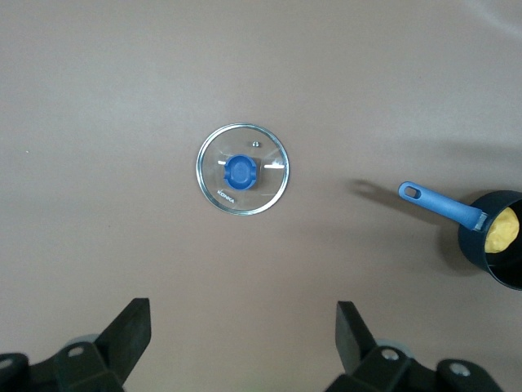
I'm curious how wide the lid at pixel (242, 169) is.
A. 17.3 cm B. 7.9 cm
A.
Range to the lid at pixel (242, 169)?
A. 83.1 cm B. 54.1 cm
B.
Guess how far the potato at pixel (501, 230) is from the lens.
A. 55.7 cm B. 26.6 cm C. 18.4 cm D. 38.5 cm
A.
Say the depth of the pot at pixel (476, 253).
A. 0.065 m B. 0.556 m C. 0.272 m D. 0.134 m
B.
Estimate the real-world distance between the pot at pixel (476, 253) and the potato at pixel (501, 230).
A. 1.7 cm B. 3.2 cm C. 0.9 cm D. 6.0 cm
D.
